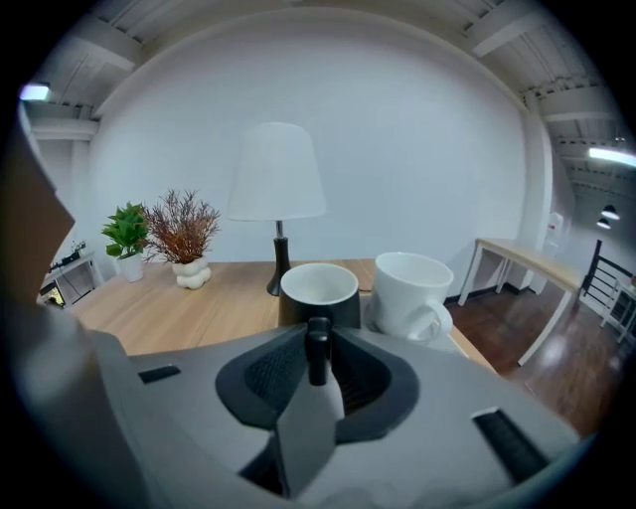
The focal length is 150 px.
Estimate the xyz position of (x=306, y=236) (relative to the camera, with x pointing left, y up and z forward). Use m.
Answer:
(0.083, 0.111, 1.014)

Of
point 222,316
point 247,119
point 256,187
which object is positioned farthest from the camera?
point 247,119

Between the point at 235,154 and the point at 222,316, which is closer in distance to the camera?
the point at 222,316

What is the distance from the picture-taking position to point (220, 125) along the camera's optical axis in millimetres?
766

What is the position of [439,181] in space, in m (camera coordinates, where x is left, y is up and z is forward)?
(-0.889, 0.523, 0.866)

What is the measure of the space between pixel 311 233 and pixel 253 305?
738 millimetres

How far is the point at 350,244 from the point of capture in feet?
3.368

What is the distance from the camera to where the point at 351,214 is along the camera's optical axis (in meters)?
0.964

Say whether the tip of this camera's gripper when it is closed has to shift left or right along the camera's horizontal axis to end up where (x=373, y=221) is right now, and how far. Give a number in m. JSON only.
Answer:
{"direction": "right", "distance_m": 0.377}

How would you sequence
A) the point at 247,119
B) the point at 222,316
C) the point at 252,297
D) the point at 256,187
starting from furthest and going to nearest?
1. the point at 247,119
2. the point at 252,297
3. the point at 222,316
4. the point at 256,187

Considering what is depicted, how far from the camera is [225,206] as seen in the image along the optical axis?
0.956m

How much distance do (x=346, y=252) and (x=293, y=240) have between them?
0.377 metres

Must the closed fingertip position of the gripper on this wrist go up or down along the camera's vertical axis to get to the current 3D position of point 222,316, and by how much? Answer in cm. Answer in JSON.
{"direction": "down", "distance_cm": 8.7}

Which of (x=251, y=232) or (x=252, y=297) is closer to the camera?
(x=252, y=297)

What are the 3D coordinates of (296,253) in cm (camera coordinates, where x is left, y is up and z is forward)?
(15.7, -0.4, 105.1)

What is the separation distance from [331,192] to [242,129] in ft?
2.481

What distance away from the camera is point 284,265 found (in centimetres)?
35.7

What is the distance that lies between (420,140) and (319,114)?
71.2 centimetres

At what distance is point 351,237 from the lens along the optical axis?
3.319ft

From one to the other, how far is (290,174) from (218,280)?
39.1 centimetres

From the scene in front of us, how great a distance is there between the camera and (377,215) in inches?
37.94

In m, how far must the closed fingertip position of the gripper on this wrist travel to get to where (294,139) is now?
0.277

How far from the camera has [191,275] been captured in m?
0.350

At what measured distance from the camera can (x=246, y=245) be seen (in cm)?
99.8

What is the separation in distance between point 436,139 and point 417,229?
27.35 inches

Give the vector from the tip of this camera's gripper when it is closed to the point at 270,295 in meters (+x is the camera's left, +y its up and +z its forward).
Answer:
(0.113, -0.055, 0.251)

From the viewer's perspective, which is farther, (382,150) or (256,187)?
(382,150)
